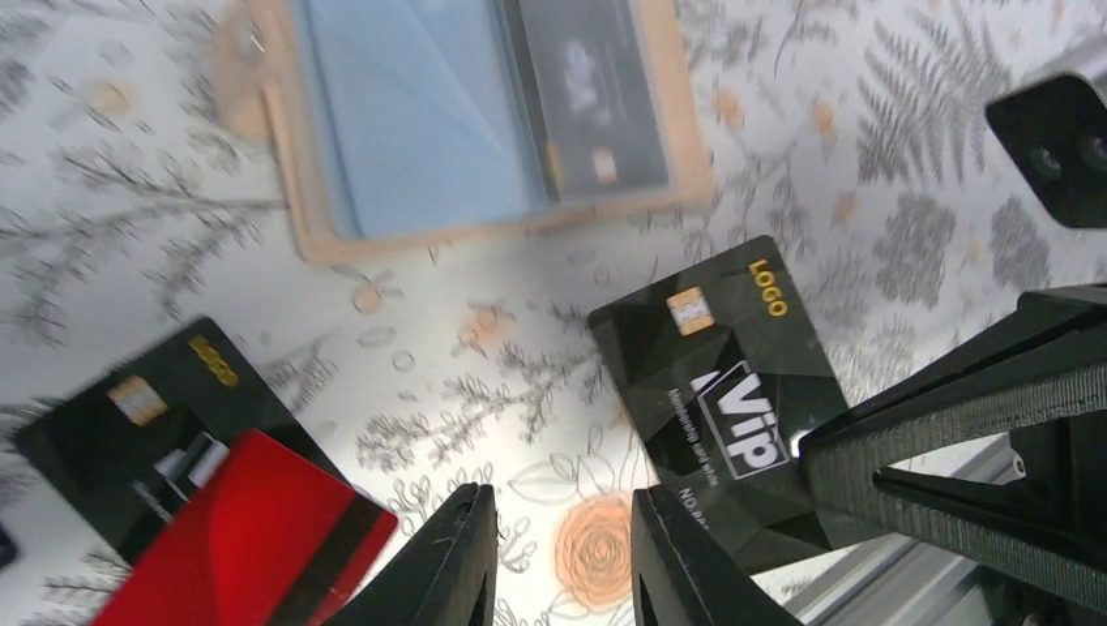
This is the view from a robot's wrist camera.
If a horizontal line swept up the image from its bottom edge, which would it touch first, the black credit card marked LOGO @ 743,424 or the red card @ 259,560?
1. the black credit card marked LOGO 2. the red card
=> 2
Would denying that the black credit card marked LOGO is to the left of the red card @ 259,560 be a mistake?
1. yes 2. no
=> 2
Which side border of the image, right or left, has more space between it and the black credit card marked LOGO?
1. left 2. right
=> 1
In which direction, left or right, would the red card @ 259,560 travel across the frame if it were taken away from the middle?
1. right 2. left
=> 2
